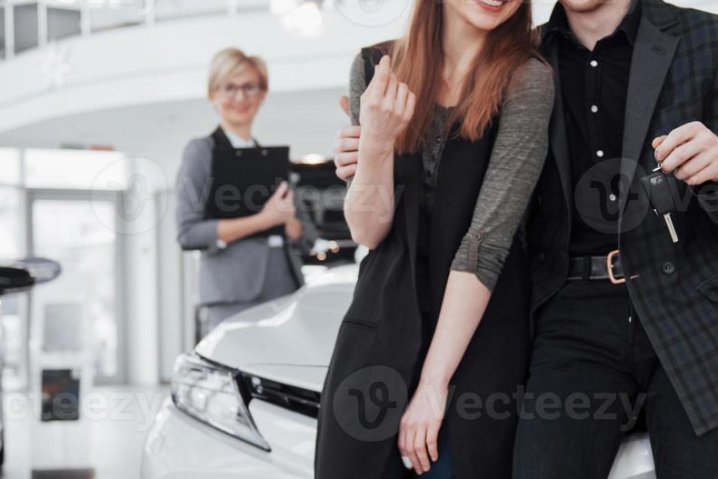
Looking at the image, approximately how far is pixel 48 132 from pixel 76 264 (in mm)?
3089

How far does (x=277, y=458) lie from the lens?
6.81ft

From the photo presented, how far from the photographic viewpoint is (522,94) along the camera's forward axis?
1.90 metres

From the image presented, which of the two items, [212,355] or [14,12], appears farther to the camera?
[14,12]

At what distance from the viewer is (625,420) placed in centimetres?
186

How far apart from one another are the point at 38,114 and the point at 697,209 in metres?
10.9

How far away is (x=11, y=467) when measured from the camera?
7.30 metres

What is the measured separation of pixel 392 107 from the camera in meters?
1.83

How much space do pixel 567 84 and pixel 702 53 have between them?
0.81ft

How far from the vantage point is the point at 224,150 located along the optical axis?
365 cm

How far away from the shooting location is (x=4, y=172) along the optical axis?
14.9 meters

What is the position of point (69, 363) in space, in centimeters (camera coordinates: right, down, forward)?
(-160, 68, 671)

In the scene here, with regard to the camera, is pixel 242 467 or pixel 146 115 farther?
pixel 146 115

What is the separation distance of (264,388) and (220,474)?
17 cm

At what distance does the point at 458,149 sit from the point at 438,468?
519mm

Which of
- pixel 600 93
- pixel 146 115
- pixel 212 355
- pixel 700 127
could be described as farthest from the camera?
pixel 146 115

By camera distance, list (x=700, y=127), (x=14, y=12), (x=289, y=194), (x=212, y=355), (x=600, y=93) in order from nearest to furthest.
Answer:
1. (x=700, y=127)
2. (x=600, y=93)
3. (x=212, y=355)
4. (x=289, y=194)
5. (x=14, y=12)

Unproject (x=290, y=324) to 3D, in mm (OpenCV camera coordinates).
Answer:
(-133, 167, 2343)

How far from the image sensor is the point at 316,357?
7.11ft

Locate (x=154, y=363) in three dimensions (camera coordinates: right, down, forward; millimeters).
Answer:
(-2572, 1562, 15280)

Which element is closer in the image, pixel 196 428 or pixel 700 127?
pixel 700 127

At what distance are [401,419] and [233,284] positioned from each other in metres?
1.77

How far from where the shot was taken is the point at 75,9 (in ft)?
43.5
